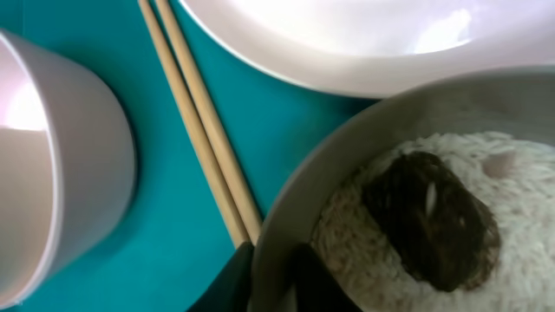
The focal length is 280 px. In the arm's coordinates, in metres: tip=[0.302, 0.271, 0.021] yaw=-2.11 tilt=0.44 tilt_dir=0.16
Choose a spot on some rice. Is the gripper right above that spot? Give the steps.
Rice: at (515, 191)
Spot straight below the gripper: (274, 258)
Offset right in the image ≈ 0.079 m
Offset up in the image ≈ 0.022 m
Image right, in the arm's axes = (cos(yaw), sin(yaw)) = (cos(-2.11), sin(-2.11)) = (-0.513, -0.858)
Image up, in the arm's axes = (-sin(yaw), cos(yaw)) = (0.858, -0.513)
Move = offset right * image right + offset up * image up = 0.079 * (-0.513, -0.858) + 0.022 * (0.858, -0.513) = (-0.022, -0.079) m
Target = tip + move = (0.302, 0.271) + (-0.022, -0.079) = (0.280, 0.192) m
Distance to move = sqrt((-0.022)^2 + (-0.079)^2) = 0.082 m
Lined up (within 0.02 m)? 0.082 >= 0.02, so no
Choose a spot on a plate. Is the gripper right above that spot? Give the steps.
Plate: at (357, 48)
Spot straight below the gripper: (274, 258)
Offset right in the image ≈ 0.025 m
Offset up in the image ≈ 0.073 m
Image right, in the arm's axes = (cos(yaw), sin(yaw)) = (cos(-2.11), sin(-2.11)) = (-0.513, -0.858)
Image up, in the arm's axes = (-sin(yaw), cos(yaw)) = (0.858, -0.513)
Move = offset right * image right + offset up * image up = 0.025 * (-0.513, -0.858) + 0.073 * (0.858, -0.513) = (0.050, -0.059) m
Target = tip + move = (0.302, 0.271) + (0.050, -0.059) = (0.352, 0.212) m
Distance to move = sqrt(0.050^2 + (-0.059)^2) = 0.077 m
Lined up (within 0.02 m)? 0.077 >= 0.02, so no
